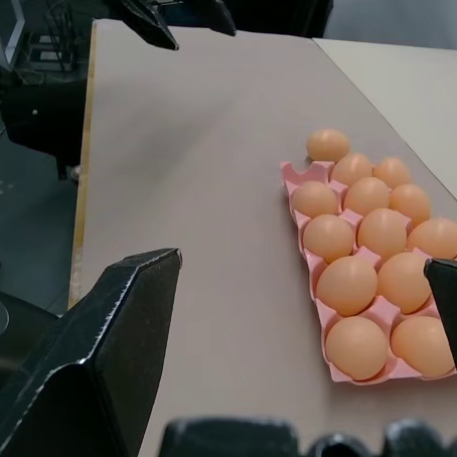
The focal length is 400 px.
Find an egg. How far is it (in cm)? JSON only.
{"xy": [419, 341], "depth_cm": 25.2}
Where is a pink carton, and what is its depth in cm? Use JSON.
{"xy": [383, 312], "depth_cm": 27.2}
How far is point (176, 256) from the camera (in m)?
0.10
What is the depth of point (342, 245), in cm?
30.2
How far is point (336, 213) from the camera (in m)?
0.35
